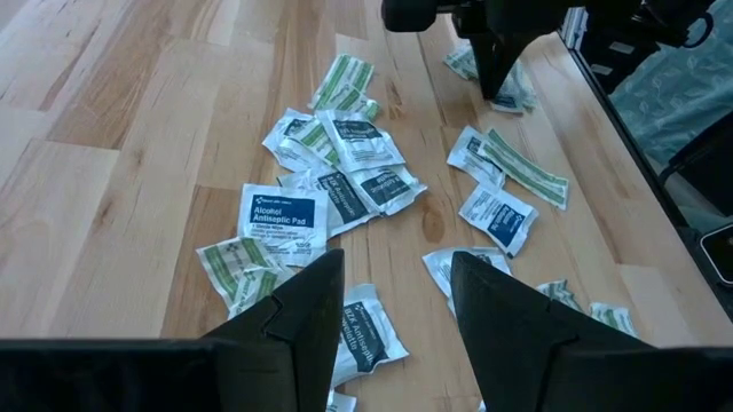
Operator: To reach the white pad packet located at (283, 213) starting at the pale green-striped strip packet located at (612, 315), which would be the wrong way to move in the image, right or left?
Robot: Right.
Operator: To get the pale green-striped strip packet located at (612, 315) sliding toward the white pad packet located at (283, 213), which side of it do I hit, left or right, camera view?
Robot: Right.
